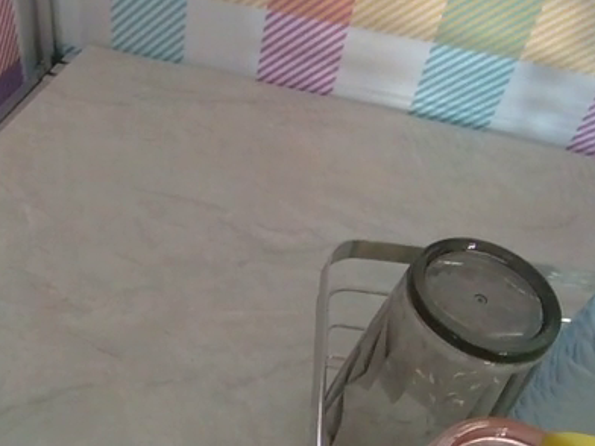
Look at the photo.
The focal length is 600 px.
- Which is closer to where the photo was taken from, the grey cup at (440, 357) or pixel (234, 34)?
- The grey cup at (440, 357) is closer to the camera.
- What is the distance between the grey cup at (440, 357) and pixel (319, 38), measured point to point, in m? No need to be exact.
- Estimated: 0.49 metres.
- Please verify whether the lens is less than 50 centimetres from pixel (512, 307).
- Yes
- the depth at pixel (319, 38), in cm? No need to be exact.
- Estimated at 65 centimetres.
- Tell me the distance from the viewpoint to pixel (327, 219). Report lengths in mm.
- Looks like 519 millimetres.
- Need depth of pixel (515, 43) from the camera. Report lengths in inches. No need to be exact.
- I'd say 25 inches.
